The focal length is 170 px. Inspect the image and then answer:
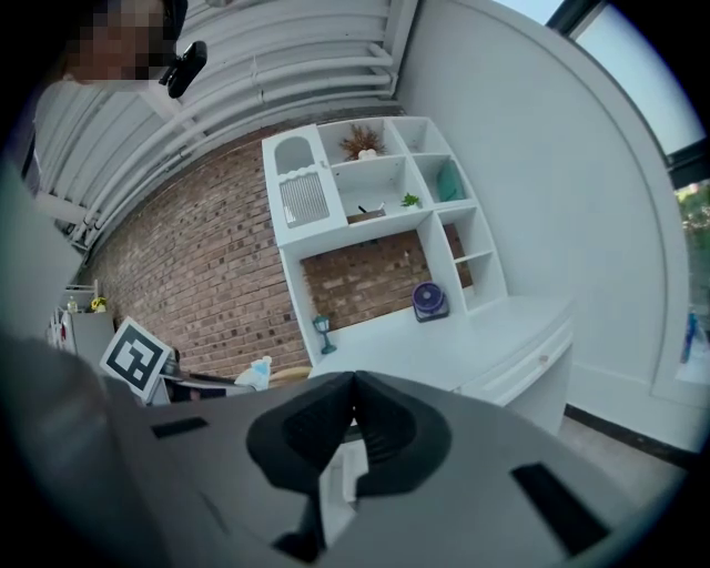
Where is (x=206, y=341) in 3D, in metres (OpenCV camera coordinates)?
(-1.000, 0.374, 0.871)

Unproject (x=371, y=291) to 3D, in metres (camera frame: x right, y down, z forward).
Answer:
(0.086, 0.034, 0.965)

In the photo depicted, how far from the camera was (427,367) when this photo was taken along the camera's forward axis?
0.403 meters

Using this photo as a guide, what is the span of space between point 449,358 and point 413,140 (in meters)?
1.283

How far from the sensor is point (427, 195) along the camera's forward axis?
0.701 m

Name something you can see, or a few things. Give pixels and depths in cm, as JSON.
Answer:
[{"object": "wrapper", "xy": [256, 375], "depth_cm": 20.7}]

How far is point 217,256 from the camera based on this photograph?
91.0cm

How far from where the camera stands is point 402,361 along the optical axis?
48.6 cm

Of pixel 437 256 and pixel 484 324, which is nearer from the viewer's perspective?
pixel 484 324

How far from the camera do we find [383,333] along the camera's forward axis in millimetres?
835

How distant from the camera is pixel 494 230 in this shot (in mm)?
721

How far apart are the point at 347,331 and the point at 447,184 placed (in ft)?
3.165

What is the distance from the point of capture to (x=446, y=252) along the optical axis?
0.699 meters

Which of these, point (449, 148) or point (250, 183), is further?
point (250, 183)

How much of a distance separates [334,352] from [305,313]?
0.230 metres

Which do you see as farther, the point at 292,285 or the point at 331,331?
the point at 331,331

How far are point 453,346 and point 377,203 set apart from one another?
0.820 meters

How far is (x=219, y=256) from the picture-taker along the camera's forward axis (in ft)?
2.987
